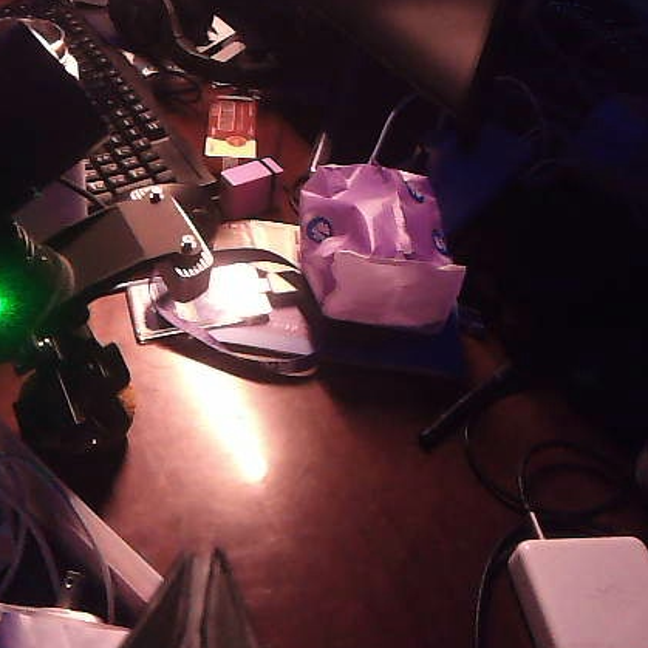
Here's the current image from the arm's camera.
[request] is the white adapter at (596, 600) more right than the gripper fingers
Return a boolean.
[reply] true
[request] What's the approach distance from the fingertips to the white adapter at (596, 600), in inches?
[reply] Estimated 7 in.
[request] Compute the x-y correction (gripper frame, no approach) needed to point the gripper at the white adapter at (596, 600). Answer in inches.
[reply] Go 7 in right and 11 in down.
